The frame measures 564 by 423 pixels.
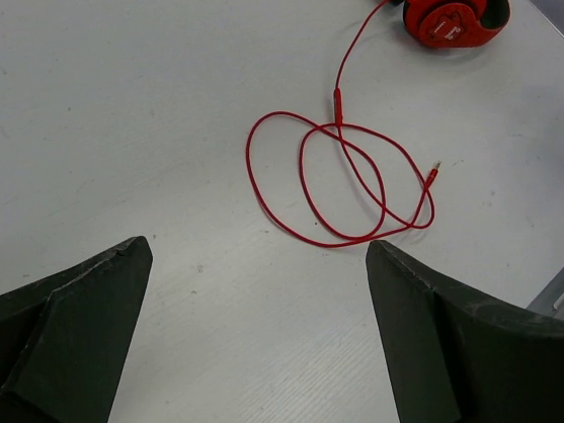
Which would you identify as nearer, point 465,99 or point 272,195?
point 272,195

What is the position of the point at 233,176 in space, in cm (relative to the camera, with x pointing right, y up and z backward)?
(-4.4, 3.2, -36.1)

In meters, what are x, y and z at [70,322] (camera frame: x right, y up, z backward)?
(-0.051, -0.027, -0.094)

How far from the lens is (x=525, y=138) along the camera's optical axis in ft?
1.619

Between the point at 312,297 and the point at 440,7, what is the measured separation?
0.351 metres

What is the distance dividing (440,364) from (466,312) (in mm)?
14

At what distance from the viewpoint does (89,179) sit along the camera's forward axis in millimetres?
322

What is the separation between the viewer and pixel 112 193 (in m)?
0.324

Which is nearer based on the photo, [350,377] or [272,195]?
[350,377]

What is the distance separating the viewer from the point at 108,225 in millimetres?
314

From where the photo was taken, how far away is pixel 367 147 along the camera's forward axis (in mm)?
418

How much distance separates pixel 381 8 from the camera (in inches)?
19.93

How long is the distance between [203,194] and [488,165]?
12.92 inches

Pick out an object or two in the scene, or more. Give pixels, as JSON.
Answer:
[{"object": "thin red cord", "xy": [335, 108]}]

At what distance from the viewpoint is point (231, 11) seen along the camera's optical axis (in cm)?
43.3

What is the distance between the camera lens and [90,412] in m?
0.104

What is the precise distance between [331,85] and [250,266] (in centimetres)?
22.5
